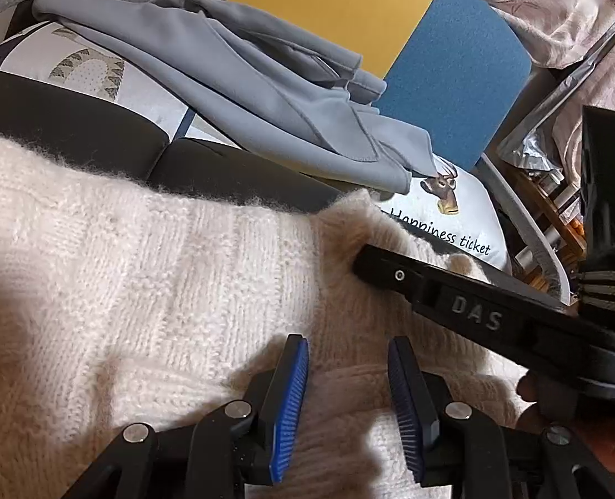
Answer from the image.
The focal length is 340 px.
what's the gap in depth from point <58, 300> to point <576, 47>
Answer in metres. Answer in JSON.
=> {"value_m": 0.60}
Give me the difference in range between point <537, 199> and point <212, 332>, the first being farther. Answer in metres. Answer in JSON.
=> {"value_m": 0.91}
So is the fluffy white sweater seen at <77, 299> further from the camera than 0.22 metres, would you say? Answer in JSON.
=> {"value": false}
